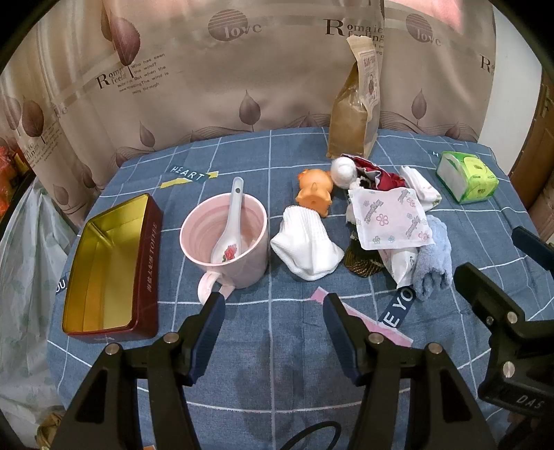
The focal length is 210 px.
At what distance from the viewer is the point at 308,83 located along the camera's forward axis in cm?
38.2

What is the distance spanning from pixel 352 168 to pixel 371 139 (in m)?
0.135

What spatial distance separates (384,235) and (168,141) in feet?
1.819

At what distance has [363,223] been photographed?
0.712 feet

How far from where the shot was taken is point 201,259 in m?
0.240

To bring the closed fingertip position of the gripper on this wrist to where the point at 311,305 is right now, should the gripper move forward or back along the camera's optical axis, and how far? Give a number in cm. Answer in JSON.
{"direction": "forward", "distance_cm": 10.0}

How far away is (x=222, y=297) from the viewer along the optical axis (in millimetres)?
110

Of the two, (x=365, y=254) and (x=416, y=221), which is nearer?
(x=416, y=221)

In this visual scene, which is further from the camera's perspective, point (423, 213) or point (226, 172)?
point (226, 172)

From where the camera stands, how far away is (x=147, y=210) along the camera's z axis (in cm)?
29.7

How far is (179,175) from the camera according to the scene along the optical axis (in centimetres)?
41.5

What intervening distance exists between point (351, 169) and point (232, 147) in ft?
0.956

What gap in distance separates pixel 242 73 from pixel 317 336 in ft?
1.644

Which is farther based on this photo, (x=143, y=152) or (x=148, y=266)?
(x=143, y=152)

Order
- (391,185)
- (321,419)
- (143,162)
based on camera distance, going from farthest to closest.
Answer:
(143,162), (391,185), (321,419)

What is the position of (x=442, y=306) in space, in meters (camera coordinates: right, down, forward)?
(0.221, 0.087, 0.201)

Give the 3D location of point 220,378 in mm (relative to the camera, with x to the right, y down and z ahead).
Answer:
(-57, 150, 187)

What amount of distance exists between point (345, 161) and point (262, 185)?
149 millimetres

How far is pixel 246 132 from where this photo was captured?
19.07 inches

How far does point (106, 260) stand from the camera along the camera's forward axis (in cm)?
31.0

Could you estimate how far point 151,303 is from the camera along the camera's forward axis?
0.238 meters

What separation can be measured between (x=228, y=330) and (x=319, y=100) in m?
0.498

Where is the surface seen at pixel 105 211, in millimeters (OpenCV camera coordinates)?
(-327, -53, 317)

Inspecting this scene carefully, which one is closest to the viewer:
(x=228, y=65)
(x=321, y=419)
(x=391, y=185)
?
(x=321, y=419)

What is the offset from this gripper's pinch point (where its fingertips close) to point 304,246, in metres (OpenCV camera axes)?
(0.034, -0.027, 0.097)

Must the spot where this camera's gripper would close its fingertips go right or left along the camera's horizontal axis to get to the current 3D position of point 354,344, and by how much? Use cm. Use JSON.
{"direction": "right", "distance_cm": 3.2}

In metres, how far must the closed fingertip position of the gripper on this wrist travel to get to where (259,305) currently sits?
0.116
